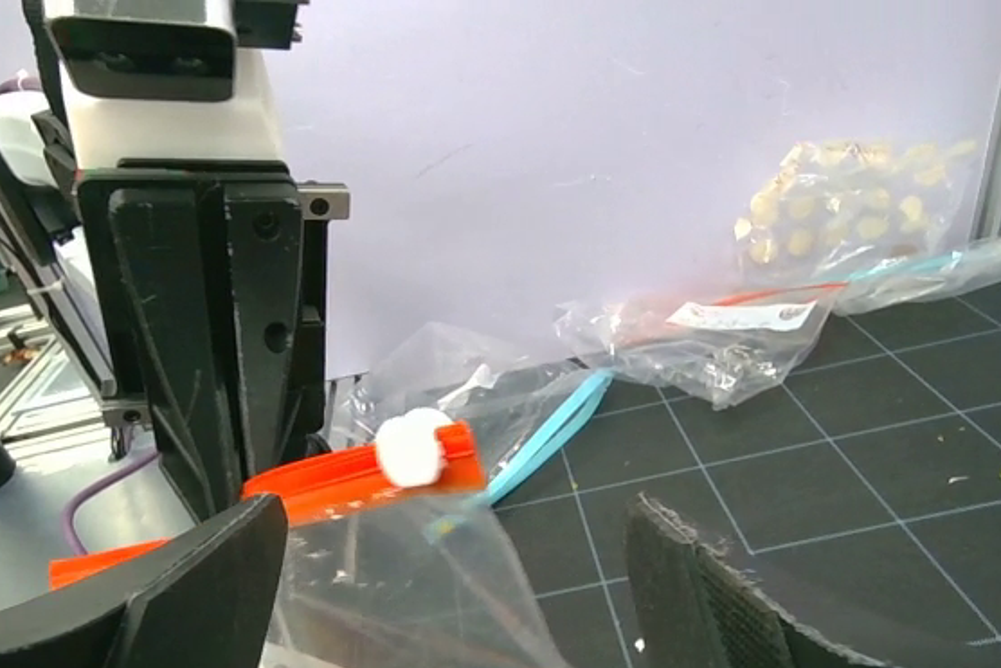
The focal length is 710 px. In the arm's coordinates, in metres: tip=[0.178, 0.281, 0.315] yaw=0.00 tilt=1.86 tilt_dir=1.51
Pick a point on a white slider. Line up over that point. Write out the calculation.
White slider: pixel (409, 451)
Where the gripper would land: (452, 516)
Offset right in the picture ≈ -0.005 m
Offset up in the picture ≈ 0.000 m
Picture right, in the arm's axes = (cos(yaw), sin(yaw)) = (cos(0.00), sin(0.00)) = (1.000, 0.000)
Picture up, in the arm's axes = (-sin(yaw), cos(yaw)) = (0.000, 1.000)
Move = offset right × picture right + offset up × picture up = -0.005 × (1.000, 0.000) + 0.000 × (0.000, 1.000) = (-0.005, 0.000) m
Target = tip + move = (0.178, 0.281) + (-0.005, 0.000) = (0.173, 0.281) m
Length of the move = √((-0.005)² + 0.000²) = 0.005 m
Lined up to begin with (within 0.02 m)? 0.005 < 0.02, so yes
